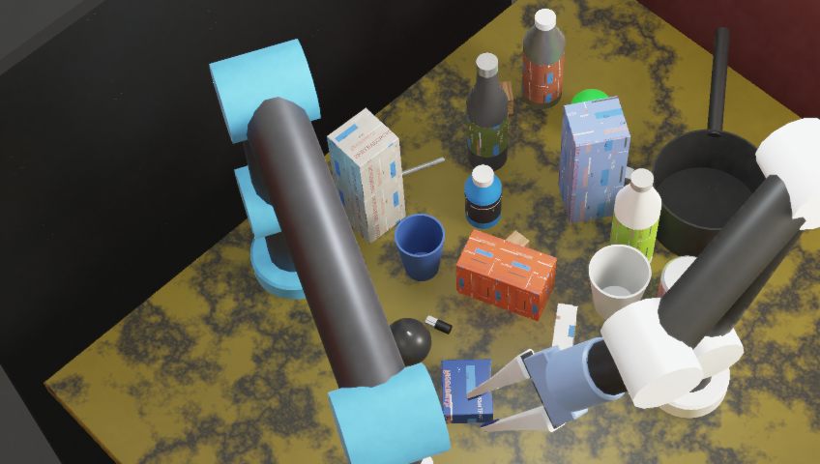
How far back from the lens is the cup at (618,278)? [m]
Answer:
2.15
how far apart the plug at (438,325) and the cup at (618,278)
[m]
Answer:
0.26
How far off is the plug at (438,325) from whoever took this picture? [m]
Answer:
2.14
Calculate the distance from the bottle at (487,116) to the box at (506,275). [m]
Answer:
0.23
